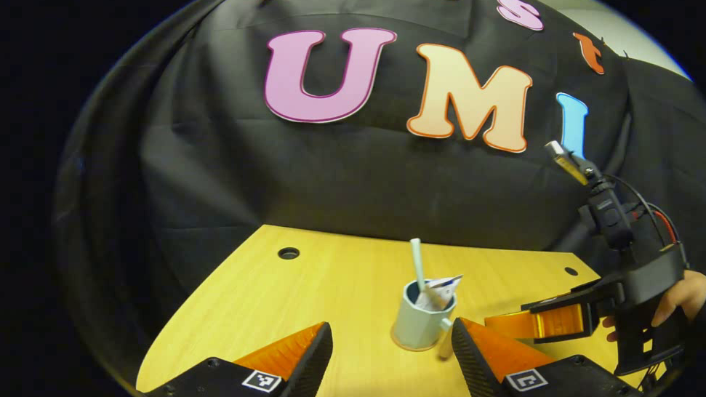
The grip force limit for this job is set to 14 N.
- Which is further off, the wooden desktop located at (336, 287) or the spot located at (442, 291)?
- the wooden desktop
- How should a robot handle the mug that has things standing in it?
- Grip it gently and keep it upright so that nothing inside falls out.
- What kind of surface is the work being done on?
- A yellowish wooden tabletop
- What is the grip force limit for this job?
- The grip force limit is 14 N.
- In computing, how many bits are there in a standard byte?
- Eight bits
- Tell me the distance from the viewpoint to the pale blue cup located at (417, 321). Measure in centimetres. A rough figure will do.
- roughly 25 cm
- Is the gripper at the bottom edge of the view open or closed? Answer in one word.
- Open
